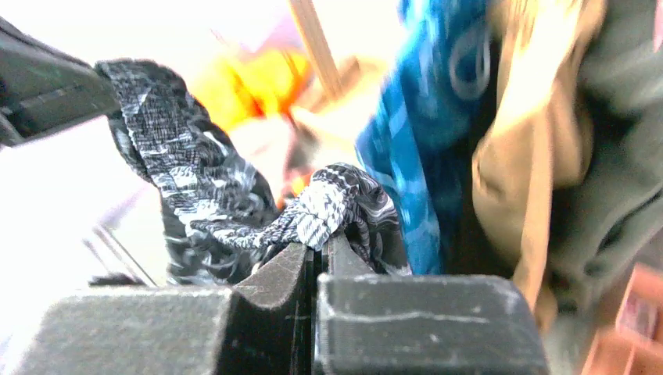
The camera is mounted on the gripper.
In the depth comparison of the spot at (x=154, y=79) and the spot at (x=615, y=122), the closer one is the spot at (x=615, y=122).
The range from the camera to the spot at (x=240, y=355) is 4cm.
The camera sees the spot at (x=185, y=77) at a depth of 77cm.
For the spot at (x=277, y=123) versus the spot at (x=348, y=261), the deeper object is the spot at (x=277, y=123).
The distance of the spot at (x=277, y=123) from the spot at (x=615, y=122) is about 57cm.
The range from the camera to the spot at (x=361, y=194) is 15cm.
